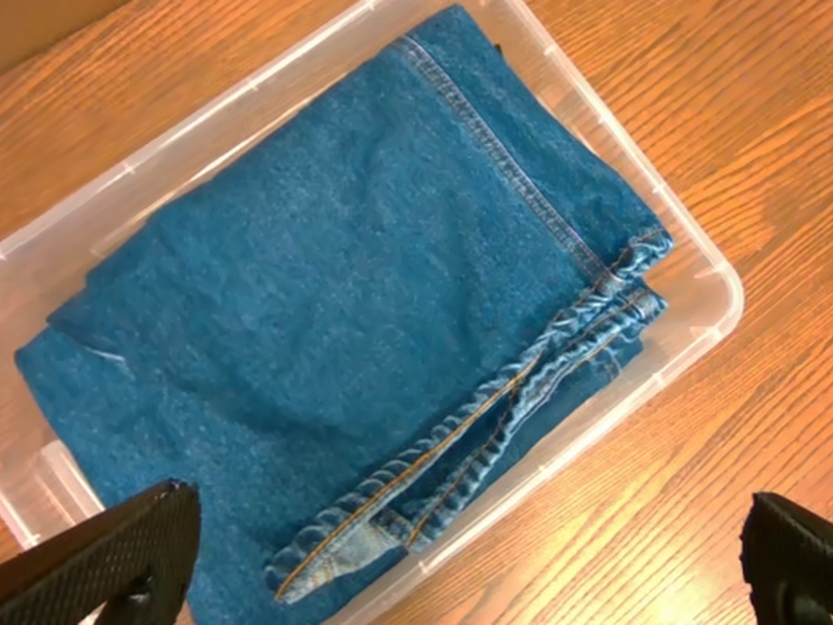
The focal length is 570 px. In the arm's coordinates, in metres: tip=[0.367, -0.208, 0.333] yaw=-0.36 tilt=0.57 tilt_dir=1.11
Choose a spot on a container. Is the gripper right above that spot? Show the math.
Container: pixel (700, 330)
Spot straight below the gripper: (437, 418)
Offset right in the image ≈ 0.146 m
Offset up in the image ≈ 0.051 m
Image right, in the arm's axes = (cos(yaw), sin(yaw)) = (cos(-0.36), sin(-0.36)) = (0.936, -0.352)
Image up, in the arm's axes = (-sin(yaw), cos(yaw)) = (0.352, 0.936)
Move = offset right · image right + offset up · image up = 0.146 · (0.936, -0.352) + 0.051 · (0.352, 0.936) = (0.155, -0.004) m
New position = tip + move = (0.367, -0.208) + (0.155, -0.004) = (0.522, -0.212) m
Distance to move = √(0.155² + (-0.004)²) = 0.155 m
Lined up (within 0.02 m)? 0.155 ≥ 0.02, so no
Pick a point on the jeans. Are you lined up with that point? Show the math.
Jeans: pixel (344, 297)
Spot straight below the gripper: (437, 418)
Offset right in the image ≈ -0.054 m
Offset up in the image ≈ 0.067 m
Image right, in the arm's axes = (cos(yaw), sin(yaw)) = (cos(-0.36), sin(-0.36)) = (0.936, -0.352)
Image up, in the arm's axes = (-sin(yaw), cos(yaw)) = (0.352, 0.936)
Move = offset right · image right + offset up · image up = -0.054 · (0.936, -0.352) + 0.067 · (0.352, 0.936) = (-0.027, 0.082) m
New position = tip + move = (0.367, -0.208) + (-0.027, 0.082) = (0.340, -0.126) m
Distance to move = √((-0.027)² + 0.082²) = 0.086 m
Lined up (within 0.02 m)? 0.086 ≥ 0.02, so no
